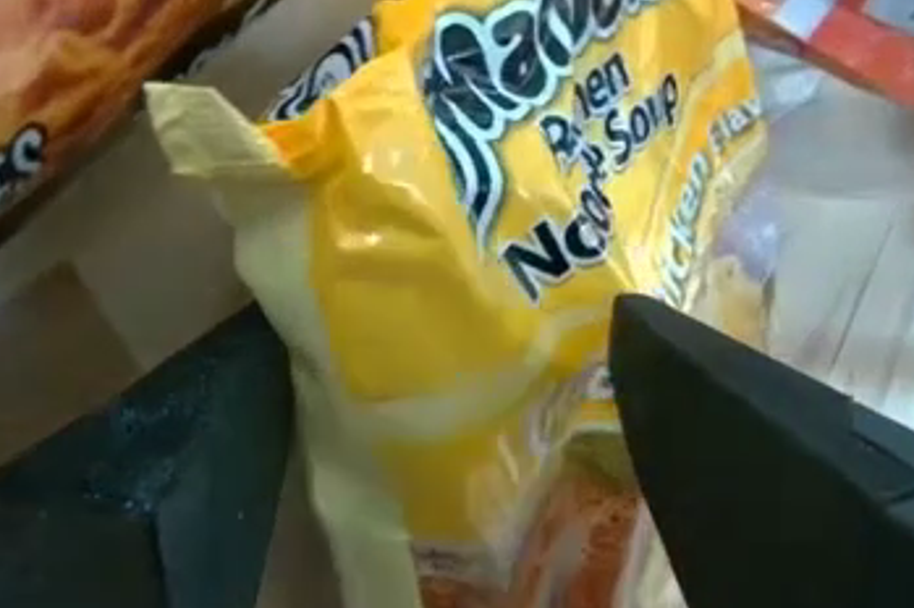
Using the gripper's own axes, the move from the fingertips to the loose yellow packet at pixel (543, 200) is 9 millimetres right, 19 millimetres up and 2 millimetres back.
